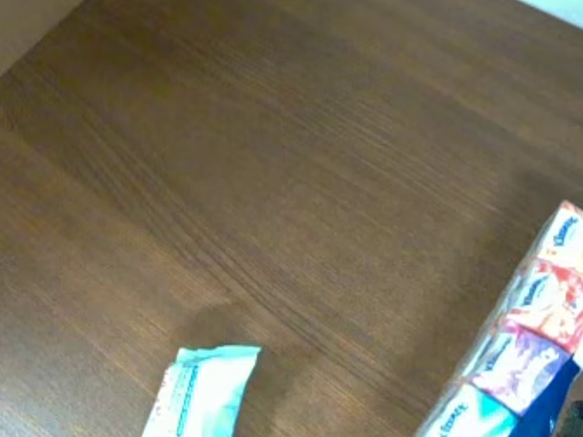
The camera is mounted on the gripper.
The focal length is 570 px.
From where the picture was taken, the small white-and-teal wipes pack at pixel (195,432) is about 0.381 m away.
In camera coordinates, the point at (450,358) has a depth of 0.436 m.
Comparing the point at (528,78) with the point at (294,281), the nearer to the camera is the point at (294,281).
